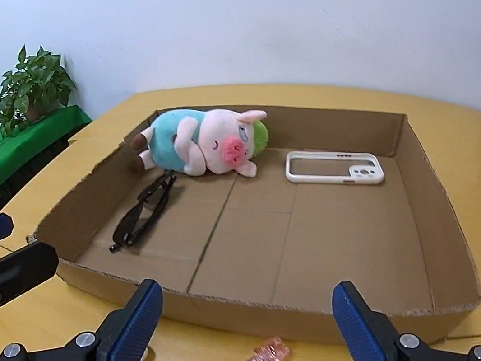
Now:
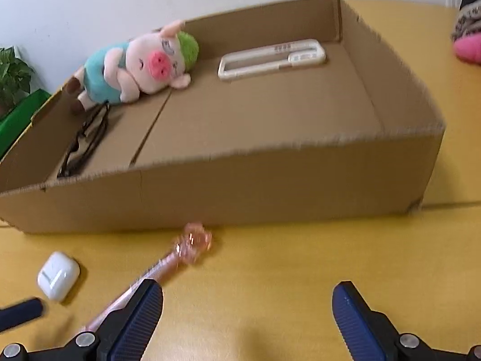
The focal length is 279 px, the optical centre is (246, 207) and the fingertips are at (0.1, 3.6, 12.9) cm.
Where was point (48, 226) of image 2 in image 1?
[99, 293]
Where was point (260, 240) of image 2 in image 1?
[327, 356]
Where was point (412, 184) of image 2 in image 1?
[445, 330]
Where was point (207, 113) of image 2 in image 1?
[276, 217]
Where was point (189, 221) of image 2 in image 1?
[271, 335]
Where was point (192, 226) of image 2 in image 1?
[274, 339]
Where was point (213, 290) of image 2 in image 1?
out of view
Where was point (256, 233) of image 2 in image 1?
[325, 350]
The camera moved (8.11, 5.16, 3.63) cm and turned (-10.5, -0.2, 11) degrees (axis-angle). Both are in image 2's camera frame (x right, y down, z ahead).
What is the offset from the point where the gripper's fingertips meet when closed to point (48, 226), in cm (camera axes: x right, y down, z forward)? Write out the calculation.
Same point in image 1: (99, 293)
Lens distortion: too large to triangulate
Estimated depth ≈ 23.3 cm
Right of the camera ≈ -20.5 cm
Down from the camera ≈ 1.9 cm
Offset = (right, down, depth) - fingertips = (-20.5, 1.9, 23.3) - (0.1, 3.6, 12.9) = (-20.6, -1.7, 10.4) cm
Would closing now pinch that exact spot? no
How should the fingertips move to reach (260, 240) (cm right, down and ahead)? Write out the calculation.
Same point in image 1: (327, 356)
Lens distortion: too large to triangulate
Estimated depth ≈ 19.8 cm
Right of the camera = (x - centre x) · depth / focal length = (260 - 246) · 19.8 / 279 = 1.0 cm
Down from the camera = (y - centre y) · depth / focal length = (240 - 207) · 19.8 / 279 = 2.3 cm
Offset = (right, down, depth) - fingertips = (1.0, 2.3, 19.8) - (0.1, 3.6, 12.9) = (0.9, -1.3, 6.9) cm
Would closing now pinch that exact spot? no
